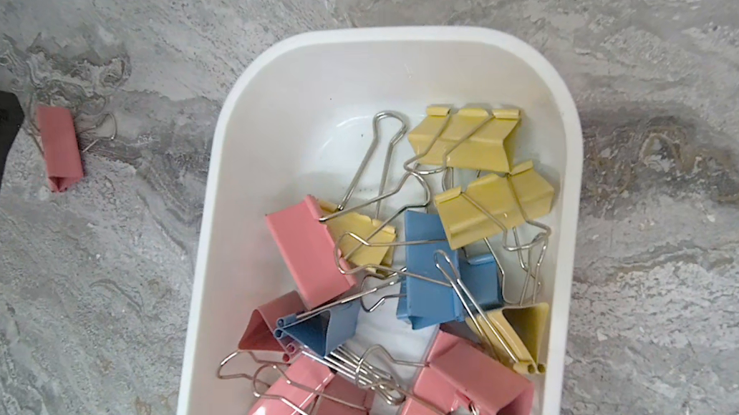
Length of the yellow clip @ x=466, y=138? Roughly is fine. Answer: 2 inches
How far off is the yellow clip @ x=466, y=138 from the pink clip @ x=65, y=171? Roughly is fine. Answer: 11 inches
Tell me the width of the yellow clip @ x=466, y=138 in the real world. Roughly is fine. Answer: 1 inch
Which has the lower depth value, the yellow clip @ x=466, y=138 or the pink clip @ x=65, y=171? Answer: the yellow clip
